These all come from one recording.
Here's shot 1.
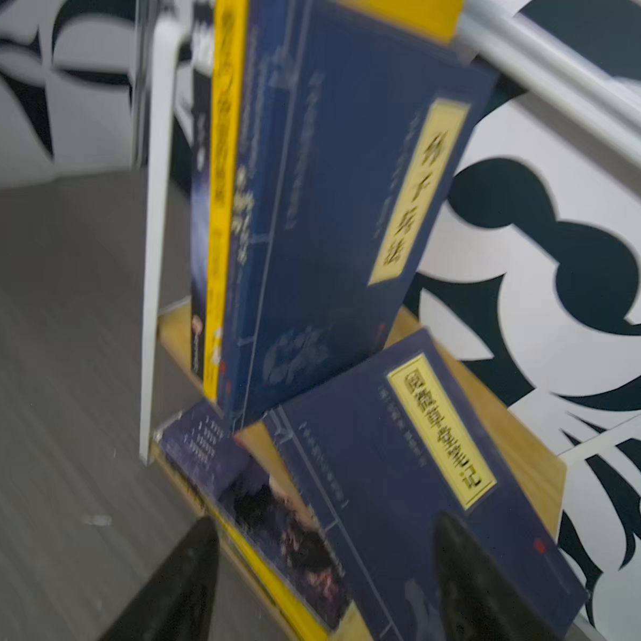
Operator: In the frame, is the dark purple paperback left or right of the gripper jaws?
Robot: left
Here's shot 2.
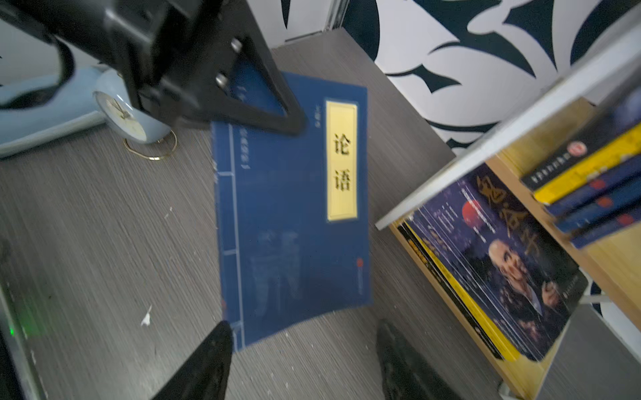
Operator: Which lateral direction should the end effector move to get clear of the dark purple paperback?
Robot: left
